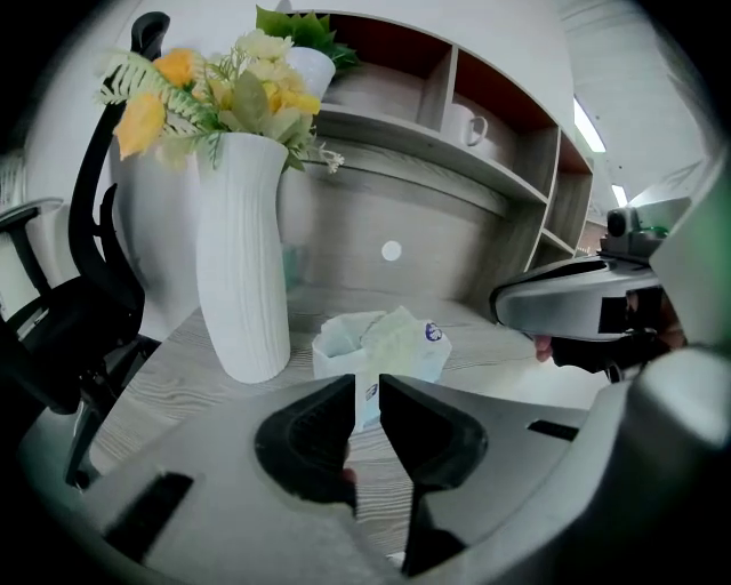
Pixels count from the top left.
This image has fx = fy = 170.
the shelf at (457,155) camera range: 23.3 centimetres.
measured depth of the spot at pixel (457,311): 43.1 centimetres.
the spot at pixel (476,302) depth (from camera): 47.3 centimetres.
